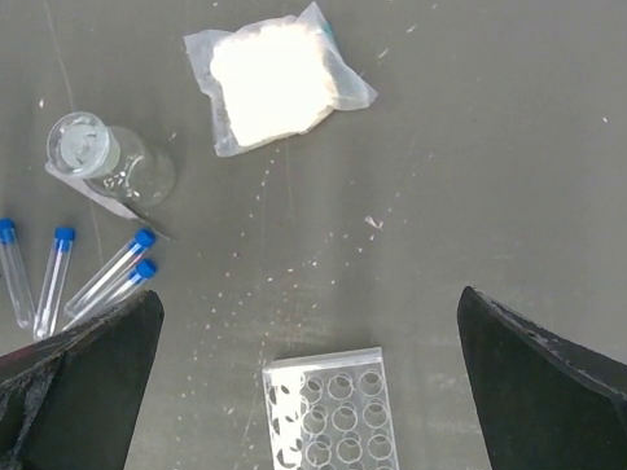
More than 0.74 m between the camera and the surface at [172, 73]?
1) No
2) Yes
1) No

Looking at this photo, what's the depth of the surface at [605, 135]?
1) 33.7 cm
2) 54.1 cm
1) 33.7 cm

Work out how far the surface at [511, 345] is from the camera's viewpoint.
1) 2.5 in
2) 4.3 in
2) 4.3 in

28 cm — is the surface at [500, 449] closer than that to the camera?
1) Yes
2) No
1) Yes

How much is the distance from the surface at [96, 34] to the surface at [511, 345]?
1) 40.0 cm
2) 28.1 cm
1) 40.0 cm

